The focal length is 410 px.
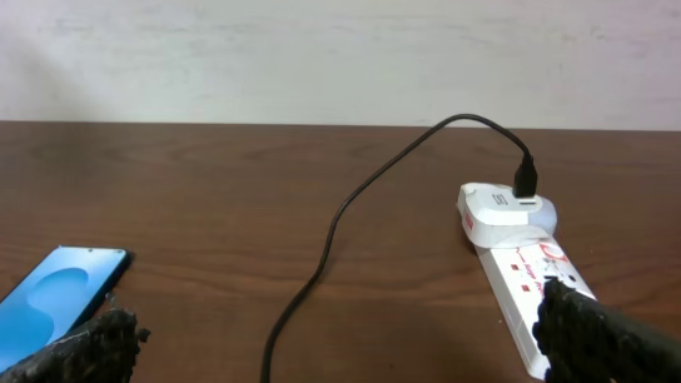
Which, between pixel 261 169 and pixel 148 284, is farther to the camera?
pixel 261 169

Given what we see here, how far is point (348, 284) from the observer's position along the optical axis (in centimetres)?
33.4

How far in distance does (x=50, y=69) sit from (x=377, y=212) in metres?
0.54

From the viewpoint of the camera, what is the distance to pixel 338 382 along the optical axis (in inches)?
10.31

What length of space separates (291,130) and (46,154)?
0.33m

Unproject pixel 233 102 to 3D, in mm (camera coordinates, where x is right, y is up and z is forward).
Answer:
(-161, 134, 600)

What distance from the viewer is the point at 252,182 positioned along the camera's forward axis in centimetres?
47.2

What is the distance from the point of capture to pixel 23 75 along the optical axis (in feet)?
1.92

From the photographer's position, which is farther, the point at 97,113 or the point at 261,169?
the point at 97,113

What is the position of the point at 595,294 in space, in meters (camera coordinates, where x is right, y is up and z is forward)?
(0.203, -0.083, 0.333)

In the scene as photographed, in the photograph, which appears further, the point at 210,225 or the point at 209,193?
the point at 209,193

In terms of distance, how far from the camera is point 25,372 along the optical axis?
2.52 inches

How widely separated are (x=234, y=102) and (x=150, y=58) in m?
0.13

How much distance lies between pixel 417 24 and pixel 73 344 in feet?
1.80

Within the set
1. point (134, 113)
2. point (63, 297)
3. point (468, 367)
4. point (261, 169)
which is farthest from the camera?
point (134, 113)

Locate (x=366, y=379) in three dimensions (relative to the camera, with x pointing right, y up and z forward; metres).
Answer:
(0.016, -0.122, 0.263)

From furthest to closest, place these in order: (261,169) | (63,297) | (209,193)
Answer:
(261,169), (209,193), (63,297)

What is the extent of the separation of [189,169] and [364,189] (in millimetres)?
219

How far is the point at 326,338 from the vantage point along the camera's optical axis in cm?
29.0

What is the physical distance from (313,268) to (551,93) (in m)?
0.45

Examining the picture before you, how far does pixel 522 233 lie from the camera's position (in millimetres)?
338

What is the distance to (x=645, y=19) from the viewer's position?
53.3cm

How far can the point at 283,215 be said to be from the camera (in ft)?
1.36
